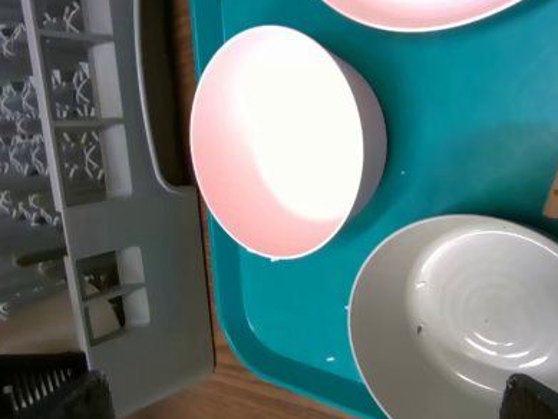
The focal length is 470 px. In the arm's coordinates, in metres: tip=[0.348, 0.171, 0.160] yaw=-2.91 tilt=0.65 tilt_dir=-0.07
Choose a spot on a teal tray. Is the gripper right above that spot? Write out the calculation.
Teal tray: at (478, 85)
Where the gripper would land: (504, 235)
Error right in the image: about -0.020 m
Error up in the image: about 0.068 m
Image right, in the arm's axes = (cos(yaw), sin(yaw)) = (cos(-2.91), sin(-2.91)) = (-0.973, -0.230)
Image up, in the arm's axes = (-sin(yaw), cos(yaw)) = (0.230, -0.973)
Move = error right * image right + error up * image up = -0.020 * (-0.973, -0.230) + 0.068 * (0.230, -0.973) = (0.035, -0.062) m
New position = tip + move = (0.348, 0.171) + (0.035, -0.062) = (0.383, 0.109) m
Distance to move = sqrt(0.035^2 + (-0.062)^2) = 0.071 m
Lined up (within 0.02 m)? 0.071 >= 0.02, so no
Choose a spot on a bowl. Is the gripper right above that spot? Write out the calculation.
Bowl: at (287, 121)
Where the gripper would land: (504, 235)
Error right in the image: about -0.130 m
Error up in the image: about 0.049 m
Image right, in the arm's axes = (cos(yaw), sin(yaw)) = (cos(-2.91), sin(-2.91)) = (-0.973, -0.230)
Image up, in the arm's axes = (-sin(yaw), cos(yaw)) = (0.230, -0.973)
Move = error right * image right + error up * image up = -0.130 * (-0.973, -0.230) + 0.049 * (0.230, -0.973) = (0.138, -0.018) m
New position = tip + move = (0.348, 0.171) + (0.138, -0.018) = (0.486, 0.153) m
Distance to move = sqrt(0.138^2 + (-0.018)^2) = 0.139 m
Lined up (within 0.02 m)? 0.139 >= 0.02, so no
